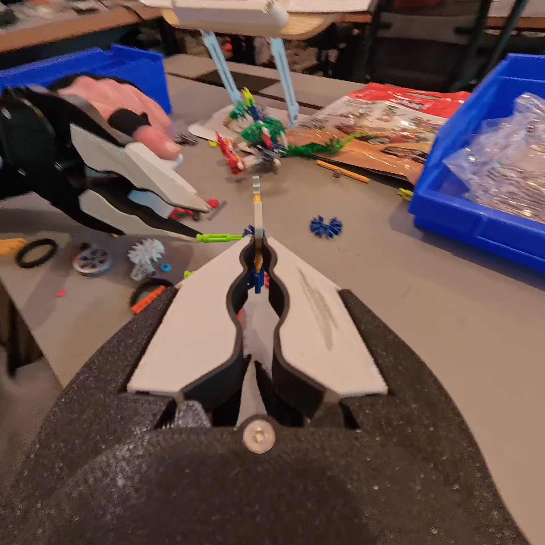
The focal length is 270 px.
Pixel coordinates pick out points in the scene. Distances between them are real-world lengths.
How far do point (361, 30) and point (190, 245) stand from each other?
1.815 metres

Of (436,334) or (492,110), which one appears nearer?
(436,334)

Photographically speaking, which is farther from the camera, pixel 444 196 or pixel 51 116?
pixel 444 196

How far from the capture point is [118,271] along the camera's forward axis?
0.292 metres

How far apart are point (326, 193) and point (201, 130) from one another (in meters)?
0.303

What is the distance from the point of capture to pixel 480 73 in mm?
1152

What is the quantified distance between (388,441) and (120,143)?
0.655 ft

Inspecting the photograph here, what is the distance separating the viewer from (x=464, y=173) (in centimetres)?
28.8

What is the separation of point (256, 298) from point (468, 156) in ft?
0.890

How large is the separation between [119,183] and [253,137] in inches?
7.83

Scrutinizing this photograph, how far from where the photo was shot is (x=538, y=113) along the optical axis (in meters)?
0.308

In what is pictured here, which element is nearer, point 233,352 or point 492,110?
point 233,352

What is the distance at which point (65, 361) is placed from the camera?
0.228 m

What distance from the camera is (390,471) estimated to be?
0.160ft

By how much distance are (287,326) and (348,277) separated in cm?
20.4

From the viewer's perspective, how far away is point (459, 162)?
0.291 meters

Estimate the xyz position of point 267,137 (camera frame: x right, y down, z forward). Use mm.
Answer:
(-8, -186, 361)

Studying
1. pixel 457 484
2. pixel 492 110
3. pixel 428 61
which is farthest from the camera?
pixel 428 61

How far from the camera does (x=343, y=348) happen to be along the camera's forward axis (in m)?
0.075

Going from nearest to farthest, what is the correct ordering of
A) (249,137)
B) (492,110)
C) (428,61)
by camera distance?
(249,137)
(492,110)
(428,61)

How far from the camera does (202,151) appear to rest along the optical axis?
0.458 m

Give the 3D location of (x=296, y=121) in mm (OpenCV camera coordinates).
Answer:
(42, -276, 481)

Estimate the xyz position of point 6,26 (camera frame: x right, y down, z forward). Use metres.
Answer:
(-0.729, -0.673, 0.680)
